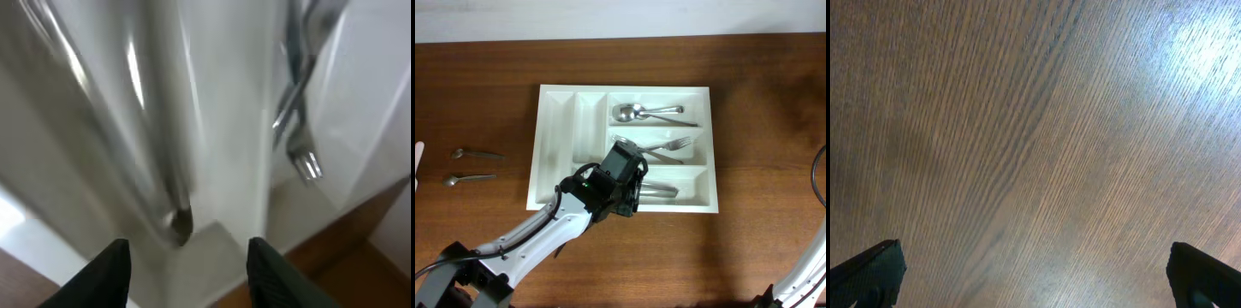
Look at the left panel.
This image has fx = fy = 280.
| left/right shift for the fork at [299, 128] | Right 0.089 m |
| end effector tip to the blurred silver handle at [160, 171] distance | 0.091 m |
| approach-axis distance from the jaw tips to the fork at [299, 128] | 0.143 m |
